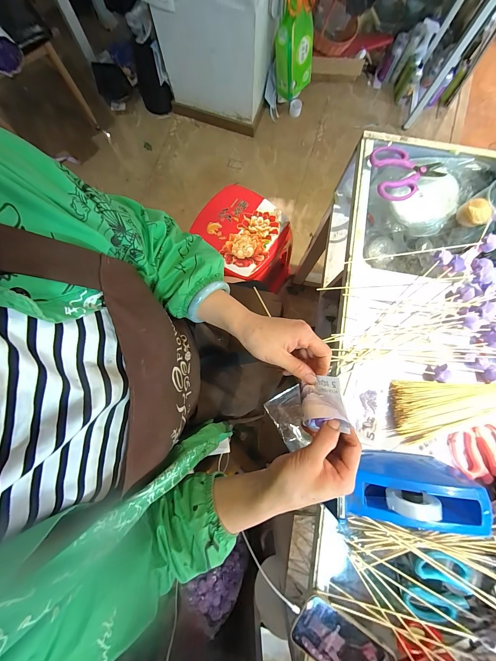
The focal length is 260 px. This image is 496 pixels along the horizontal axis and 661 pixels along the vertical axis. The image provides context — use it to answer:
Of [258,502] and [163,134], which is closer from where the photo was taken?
[258,502]

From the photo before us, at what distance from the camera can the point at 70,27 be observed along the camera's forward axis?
1192 mm

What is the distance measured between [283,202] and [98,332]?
52.53 inches

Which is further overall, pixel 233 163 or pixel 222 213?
pixel 233 163

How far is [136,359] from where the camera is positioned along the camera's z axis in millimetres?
234

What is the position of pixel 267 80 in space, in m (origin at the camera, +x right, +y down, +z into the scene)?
(0.103, -1.271, 1.279)

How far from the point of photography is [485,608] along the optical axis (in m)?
0.379

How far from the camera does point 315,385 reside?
0.314 m

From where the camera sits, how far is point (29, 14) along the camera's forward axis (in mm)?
931

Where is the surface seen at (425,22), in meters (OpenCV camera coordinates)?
(0.832, -1.440, 1.170)

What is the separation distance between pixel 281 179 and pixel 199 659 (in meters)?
1.775

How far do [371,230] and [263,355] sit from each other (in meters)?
0.519

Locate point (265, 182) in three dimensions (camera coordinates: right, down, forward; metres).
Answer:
(0.099, -0.805, 1.381)

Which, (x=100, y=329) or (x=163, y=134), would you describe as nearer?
(x=100, y=329)

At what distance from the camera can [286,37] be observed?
108.9 centimetres

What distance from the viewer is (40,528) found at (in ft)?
0.570

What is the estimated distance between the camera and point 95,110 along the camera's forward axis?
4.575 ft

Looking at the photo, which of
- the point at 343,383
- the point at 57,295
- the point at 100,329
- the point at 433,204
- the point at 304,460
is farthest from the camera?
the point at 433,204

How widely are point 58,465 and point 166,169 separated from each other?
4.829 ft

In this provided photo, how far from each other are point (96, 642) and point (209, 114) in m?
1.754

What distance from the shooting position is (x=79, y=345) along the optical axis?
21.0cm

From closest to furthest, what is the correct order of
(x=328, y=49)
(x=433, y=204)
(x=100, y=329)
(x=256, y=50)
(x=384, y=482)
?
(x=100, y=329), (x=384, y=482), (x=433, y=204), (x=256, y=50), (x=328, y=49)

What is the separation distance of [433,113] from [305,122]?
0.722 m
